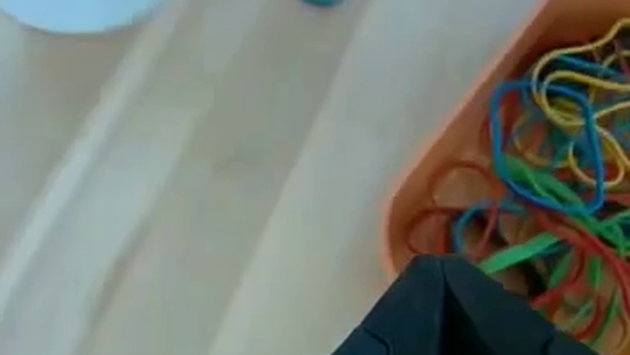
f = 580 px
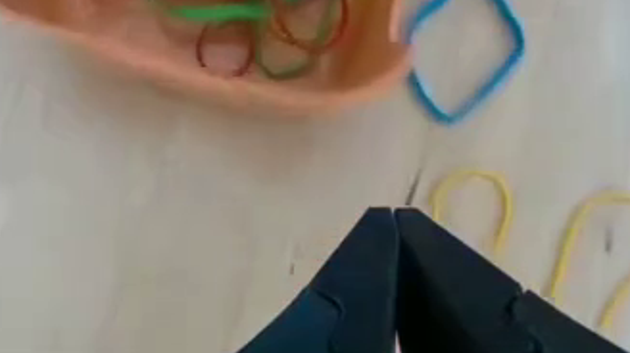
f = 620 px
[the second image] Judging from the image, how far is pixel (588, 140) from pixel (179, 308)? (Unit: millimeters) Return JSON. {"value_mm": 183}
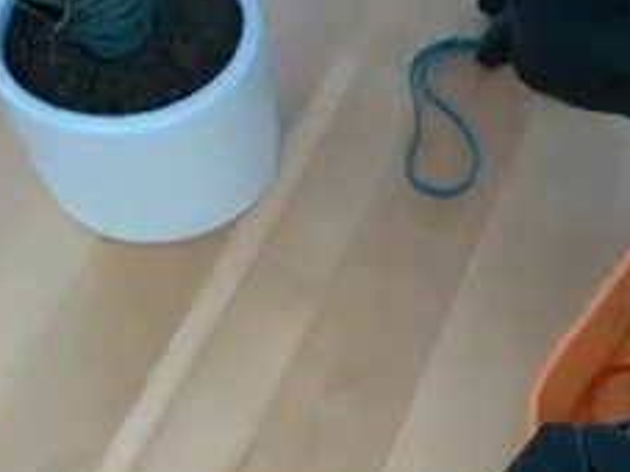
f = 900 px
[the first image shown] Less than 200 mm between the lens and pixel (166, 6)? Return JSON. {"value": false}
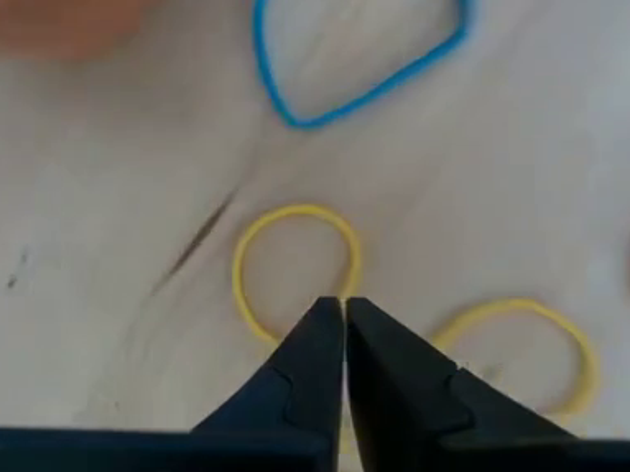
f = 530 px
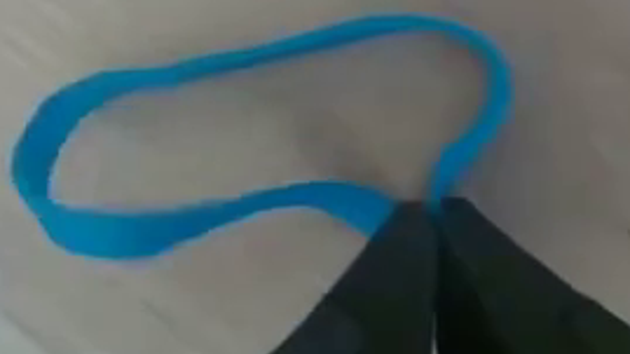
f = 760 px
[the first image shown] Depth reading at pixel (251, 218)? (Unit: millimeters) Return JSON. {"value_mm": 264}
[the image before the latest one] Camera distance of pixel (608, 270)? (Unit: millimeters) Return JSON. {"value_mm": 151}
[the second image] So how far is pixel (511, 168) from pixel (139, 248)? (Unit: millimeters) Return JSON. {"value_mm": 154}
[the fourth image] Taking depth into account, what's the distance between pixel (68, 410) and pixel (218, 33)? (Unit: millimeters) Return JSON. {"value_mm": 112}
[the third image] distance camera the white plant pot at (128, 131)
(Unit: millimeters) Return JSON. {"value_mm": 318}
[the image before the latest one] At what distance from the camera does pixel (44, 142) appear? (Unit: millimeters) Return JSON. {"value_mm": 137}
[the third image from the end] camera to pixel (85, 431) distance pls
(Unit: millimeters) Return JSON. {"value_mm": 337}
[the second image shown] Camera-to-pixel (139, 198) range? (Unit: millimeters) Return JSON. {"value_mm": 239}
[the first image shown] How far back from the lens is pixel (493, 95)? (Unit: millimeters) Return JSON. {"value_mm": 262}
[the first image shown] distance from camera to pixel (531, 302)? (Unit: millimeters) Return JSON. {"value_mm": 252}
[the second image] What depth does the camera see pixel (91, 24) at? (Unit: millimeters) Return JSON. {"value_mm": 239}
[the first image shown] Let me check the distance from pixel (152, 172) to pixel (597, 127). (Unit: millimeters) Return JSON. {"value_mm": 206}
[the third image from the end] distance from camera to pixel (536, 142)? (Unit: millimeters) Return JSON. {"value_mm": 398}
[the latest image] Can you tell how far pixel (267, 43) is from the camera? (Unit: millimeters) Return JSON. {"value_mm": 104}
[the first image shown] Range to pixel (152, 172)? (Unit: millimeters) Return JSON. {"value_mm": 267}
